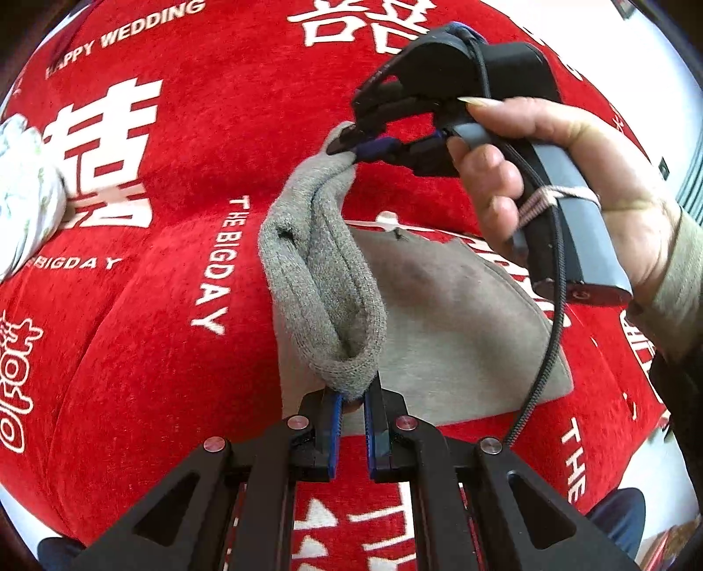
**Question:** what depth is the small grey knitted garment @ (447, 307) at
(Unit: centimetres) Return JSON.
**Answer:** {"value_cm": 27.9}

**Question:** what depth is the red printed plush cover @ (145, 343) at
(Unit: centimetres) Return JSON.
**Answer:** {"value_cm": 19.3}

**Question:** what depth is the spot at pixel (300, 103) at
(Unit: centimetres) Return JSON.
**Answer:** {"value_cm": 30.9}

